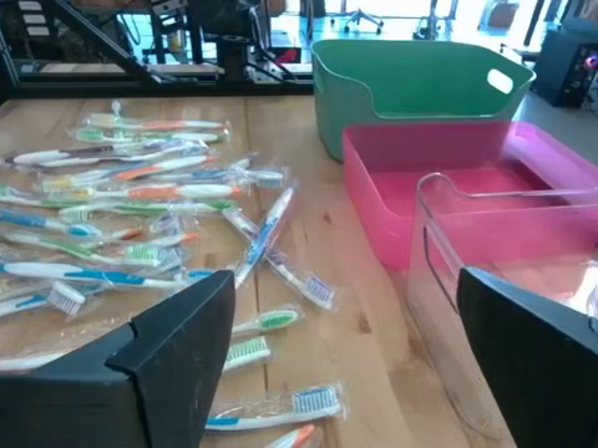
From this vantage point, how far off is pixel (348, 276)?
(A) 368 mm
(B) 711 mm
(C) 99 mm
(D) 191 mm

(A) 368 mm

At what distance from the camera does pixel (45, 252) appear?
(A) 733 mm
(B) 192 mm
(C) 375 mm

(C) 375 mm

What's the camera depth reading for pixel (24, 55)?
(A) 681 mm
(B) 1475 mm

(A) 681 mm

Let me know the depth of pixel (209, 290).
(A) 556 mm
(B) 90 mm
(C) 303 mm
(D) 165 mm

(B) 90 mm

